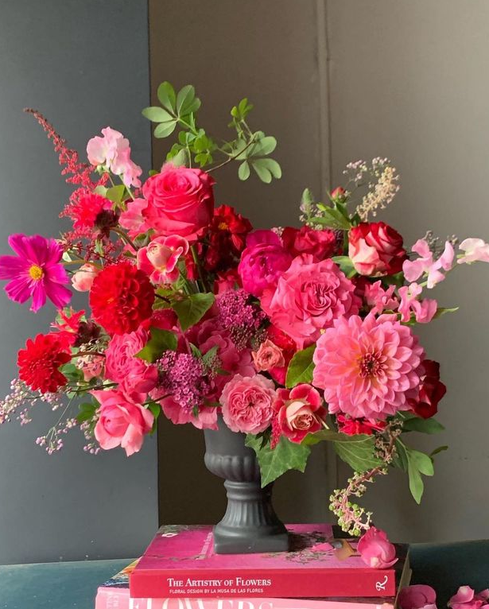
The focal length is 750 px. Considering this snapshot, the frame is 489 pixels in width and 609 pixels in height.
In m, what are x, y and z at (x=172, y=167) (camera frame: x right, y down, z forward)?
(-0.09, -0.18, 0.99)

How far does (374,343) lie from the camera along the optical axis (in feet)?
2.70

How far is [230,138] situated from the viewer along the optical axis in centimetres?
169

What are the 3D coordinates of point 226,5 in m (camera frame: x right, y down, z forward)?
(-0.04, -0.68, 1.71)

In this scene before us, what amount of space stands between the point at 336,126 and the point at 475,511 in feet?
3.10

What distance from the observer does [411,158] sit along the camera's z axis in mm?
1731

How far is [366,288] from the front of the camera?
0.90 m

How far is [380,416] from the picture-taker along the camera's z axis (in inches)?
32.8

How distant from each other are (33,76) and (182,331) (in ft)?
2.05

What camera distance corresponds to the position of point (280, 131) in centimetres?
173

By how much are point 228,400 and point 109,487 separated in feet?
1.56

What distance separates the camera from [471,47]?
1745mm

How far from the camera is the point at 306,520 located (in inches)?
66.4

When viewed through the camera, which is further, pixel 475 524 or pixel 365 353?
pixel 475 524

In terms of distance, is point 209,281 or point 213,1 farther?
point 213,1

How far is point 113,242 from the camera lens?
1.25 meters

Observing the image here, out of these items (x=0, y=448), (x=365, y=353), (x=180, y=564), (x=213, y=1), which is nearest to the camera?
(x=365, y=353)

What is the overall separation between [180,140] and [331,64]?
32.6 inches

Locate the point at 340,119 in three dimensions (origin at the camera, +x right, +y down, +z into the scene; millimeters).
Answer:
(222, -426, 1735)

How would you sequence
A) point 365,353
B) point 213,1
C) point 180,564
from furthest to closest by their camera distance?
point 213,1 > point 180,564 > point 365,353

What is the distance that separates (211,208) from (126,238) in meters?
0.14

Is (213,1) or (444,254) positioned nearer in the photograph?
(444,254)

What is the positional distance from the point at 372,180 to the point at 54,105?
72cm
